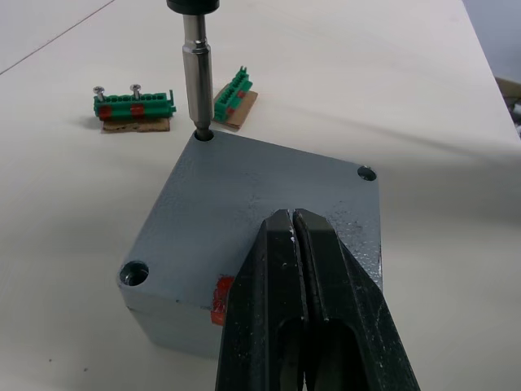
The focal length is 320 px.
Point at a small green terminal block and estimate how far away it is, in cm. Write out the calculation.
Pixel: (230, 99)
Endpoints: (225, 89), (241, 101)
Apparent size = sqrt((241 - 225)^2 + (101 - 89)^2) = 20 px
Actual size ≈ 1.2 cm
Distance = focal length * actual size / apparent size = 320 * 1.2 / 20 = 19.2 cm
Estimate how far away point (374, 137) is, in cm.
22.0
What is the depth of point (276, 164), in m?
0.12
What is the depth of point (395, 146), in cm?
21.7
